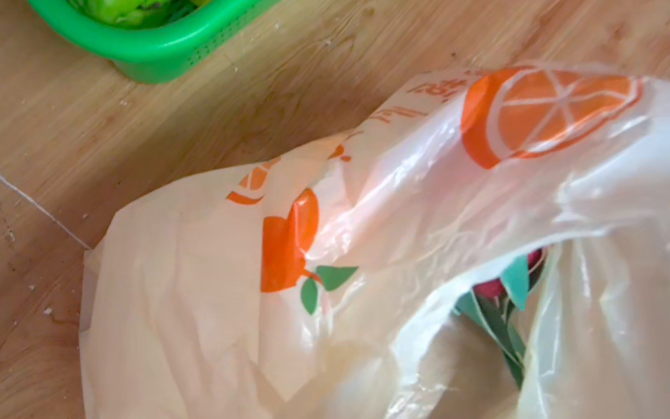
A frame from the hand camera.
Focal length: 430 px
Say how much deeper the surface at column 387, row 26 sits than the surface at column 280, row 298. Roughly 0.240 metres.
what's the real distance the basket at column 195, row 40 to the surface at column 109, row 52 0.046 metres
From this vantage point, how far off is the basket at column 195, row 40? That's 0.225 metres.
